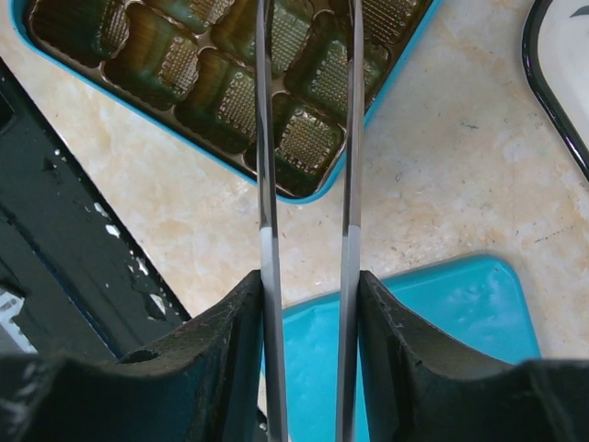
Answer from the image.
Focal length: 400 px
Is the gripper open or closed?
The gripper is open.
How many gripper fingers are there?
Two
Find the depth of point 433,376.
It's about 5.4 cm away.
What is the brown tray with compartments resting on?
It is resting on the beige, marbled surface.
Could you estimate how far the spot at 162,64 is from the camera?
That's 24.4 cm.
